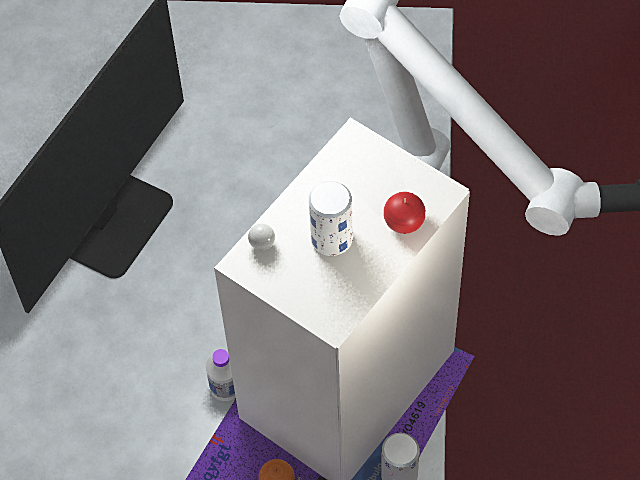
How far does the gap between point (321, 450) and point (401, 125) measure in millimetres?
616

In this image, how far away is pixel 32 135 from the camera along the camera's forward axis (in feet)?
10.882

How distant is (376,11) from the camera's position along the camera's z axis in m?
2.697

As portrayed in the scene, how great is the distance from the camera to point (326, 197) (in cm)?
241.1

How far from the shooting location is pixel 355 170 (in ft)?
8.465

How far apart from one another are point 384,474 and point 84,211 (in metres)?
0.759

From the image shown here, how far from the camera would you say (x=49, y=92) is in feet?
11.064

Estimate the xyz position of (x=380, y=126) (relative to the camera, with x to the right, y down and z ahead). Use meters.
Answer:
(0.125, -0.234, 3.305)

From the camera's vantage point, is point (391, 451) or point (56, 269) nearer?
point (391, 451)

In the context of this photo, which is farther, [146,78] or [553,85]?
[553,85]

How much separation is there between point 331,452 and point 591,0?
2.252 metres

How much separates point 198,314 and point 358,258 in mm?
673

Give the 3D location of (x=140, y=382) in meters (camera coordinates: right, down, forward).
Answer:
(-0.339, 0.269, 3.018)

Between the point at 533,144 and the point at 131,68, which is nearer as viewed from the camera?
the point at 131,68

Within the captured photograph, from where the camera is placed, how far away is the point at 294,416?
108.92 inches

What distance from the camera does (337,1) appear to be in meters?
4.638

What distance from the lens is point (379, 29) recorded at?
106.98 inches

